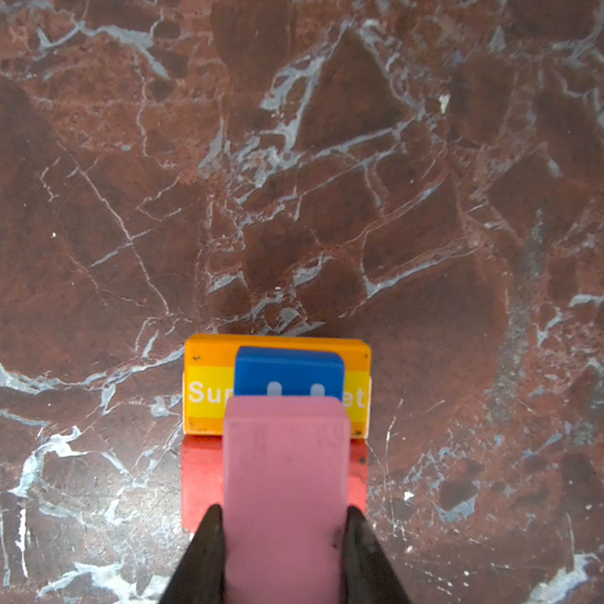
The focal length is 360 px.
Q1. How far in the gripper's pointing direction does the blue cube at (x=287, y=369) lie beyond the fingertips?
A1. 0.020 meters along the approach axis.

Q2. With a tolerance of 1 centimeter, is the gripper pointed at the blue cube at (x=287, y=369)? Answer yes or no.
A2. no

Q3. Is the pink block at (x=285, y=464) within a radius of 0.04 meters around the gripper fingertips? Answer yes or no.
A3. yes

